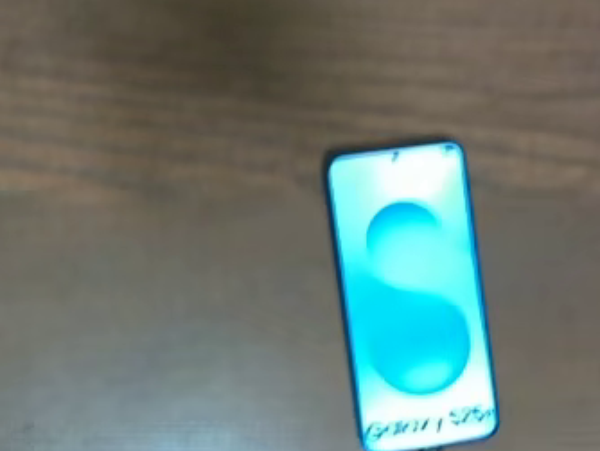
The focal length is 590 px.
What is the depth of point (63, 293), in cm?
29.5
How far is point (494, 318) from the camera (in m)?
0.315
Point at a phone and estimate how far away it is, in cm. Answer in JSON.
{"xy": [397, 191], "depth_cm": 30.1}
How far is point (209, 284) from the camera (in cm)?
30.2
